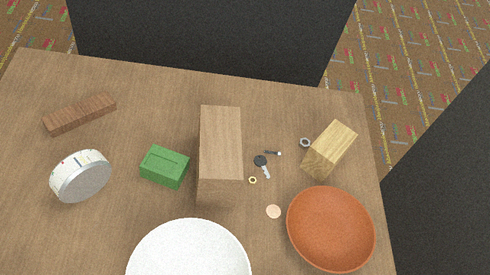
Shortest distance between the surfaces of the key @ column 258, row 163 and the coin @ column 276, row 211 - 0.048 metres
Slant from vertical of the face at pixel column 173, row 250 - 50 degrees
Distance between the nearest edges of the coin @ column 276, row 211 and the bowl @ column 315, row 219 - 0.021 metres
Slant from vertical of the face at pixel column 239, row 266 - 30 degrees
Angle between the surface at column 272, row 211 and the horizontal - 0 degrees
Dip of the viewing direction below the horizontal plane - 53 degrees
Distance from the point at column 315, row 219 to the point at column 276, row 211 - 0.066 metres
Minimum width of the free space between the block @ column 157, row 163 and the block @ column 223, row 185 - 0.012 metres
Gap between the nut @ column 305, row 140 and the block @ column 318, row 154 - 0.010 metres
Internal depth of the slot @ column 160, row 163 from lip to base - 0.003 metres
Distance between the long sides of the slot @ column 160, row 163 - 0.024 metres
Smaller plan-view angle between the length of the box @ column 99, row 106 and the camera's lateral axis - 39 degrees
